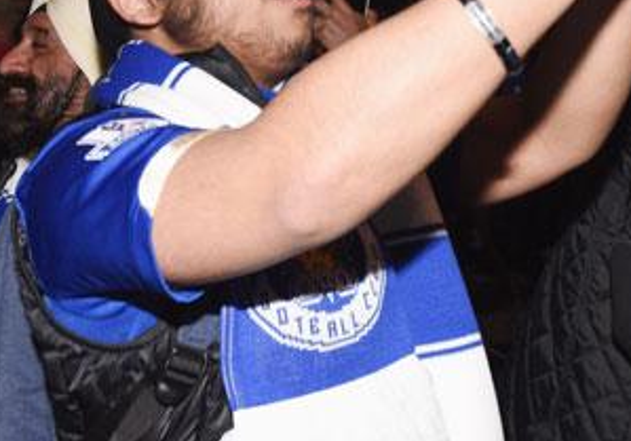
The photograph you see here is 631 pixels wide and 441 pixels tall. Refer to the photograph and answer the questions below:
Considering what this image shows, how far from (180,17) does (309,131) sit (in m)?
0.84

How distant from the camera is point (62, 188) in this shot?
166cm

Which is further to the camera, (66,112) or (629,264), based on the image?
(66,112)

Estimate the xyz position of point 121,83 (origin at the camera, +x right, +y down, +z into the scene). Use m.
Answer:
(-0.31, -0.22, 1.98)

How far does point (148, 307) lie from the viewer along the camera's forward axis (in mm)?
1843

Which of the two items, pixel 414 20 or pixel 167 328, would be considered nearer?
pixel 414 20

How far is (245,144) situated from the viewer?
4.46ft

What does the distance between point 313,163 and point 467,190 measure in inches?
45.7

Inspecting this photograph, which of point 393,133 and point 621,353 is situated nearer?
point 393,133

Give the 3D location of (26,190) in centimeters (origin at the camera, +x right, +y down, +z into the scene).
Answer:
(-43, -5, 188)

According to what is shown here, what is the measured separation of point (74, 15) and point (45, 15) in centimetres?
14

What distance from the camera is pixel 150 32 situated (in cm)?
213

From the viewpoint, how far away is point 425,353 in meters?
2.13

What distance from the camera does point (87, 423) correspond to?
6.45ft

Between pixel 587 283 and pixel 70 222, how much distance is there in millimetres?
1244

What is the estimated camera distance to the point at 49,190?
5.62 ft

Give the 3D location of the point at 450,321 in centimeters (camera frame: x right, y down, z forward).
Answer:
(23, 17, 214)

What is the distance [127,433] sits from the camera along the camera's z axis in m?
1.87

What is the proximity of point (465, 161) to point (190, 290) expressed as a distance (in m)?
0.97

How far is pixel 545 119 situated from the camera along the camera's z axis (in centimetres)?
217

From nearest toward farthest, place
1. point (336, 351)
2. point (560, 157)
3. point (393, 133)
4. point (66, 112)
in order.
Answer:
point (393, 133), point (336, 351), point (560, 157), point (66, 112)

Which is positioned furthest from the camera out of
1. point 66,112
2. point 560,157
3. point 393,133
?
point 66,112

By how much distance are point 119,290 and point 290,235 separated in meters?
0.43
